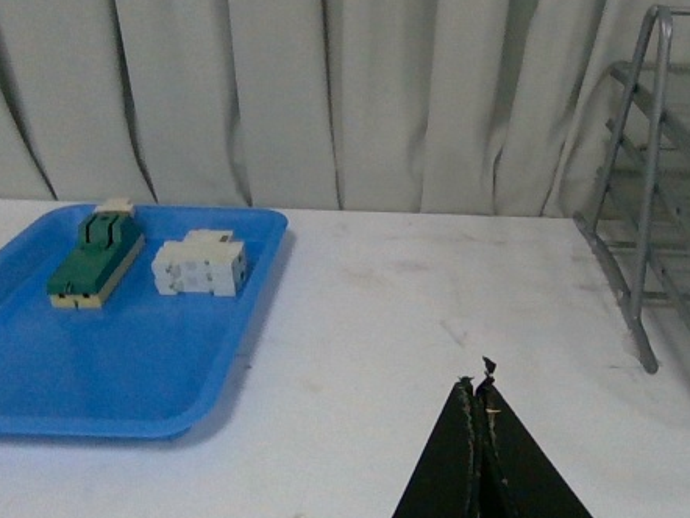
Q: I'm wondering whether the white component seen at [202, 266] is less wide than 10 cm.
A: yes
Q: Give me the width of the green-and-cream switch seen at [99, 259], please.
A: Looks like 5.7 cm.
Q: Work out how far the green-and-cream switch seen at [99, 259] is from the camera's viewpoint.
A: The camera is 58.8 cm from the green-and-cream switch seen at [99, 259].
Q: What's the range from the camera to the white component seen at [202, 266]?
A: 57.7 cm, roughly.
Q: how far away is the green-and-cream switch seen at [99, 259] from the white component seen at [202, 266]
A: I get 10.3 cm.
